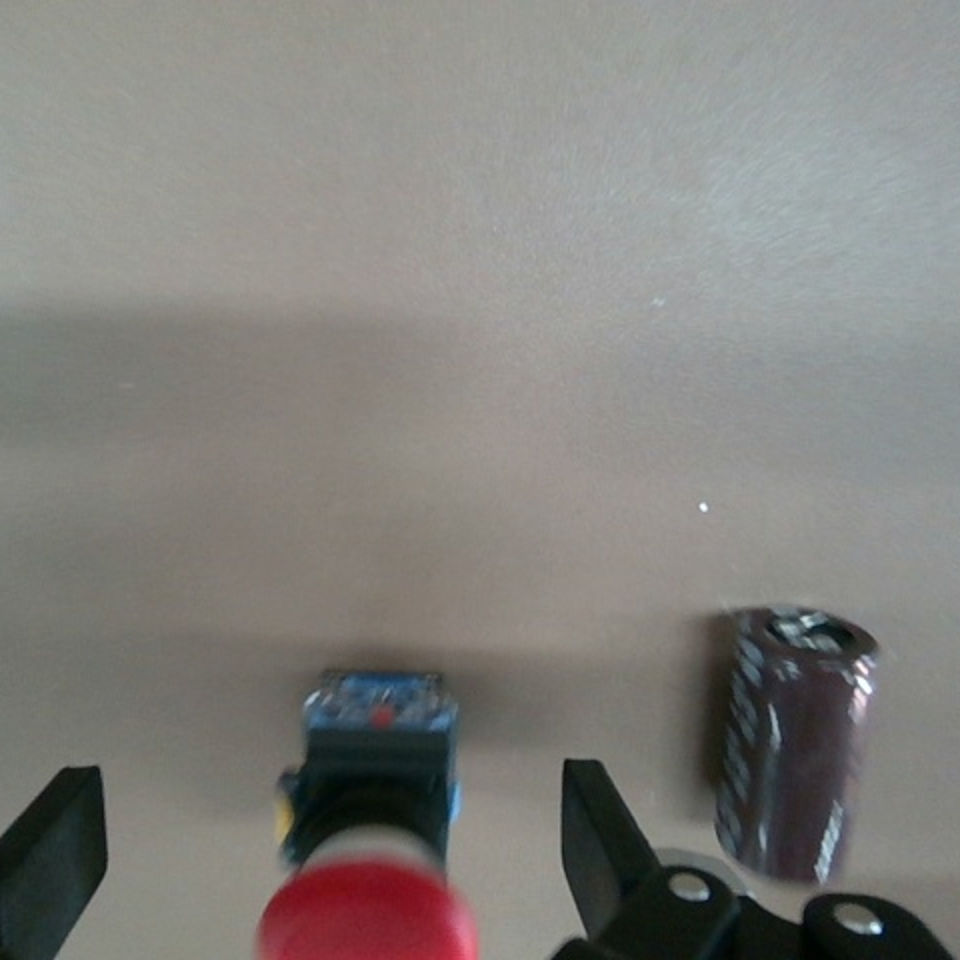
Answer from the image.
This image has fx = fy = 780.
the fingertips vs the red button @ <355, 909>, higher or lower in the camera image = higher
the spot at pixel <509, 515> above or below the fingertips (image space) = above
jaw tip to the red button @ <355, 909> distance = 1.4in
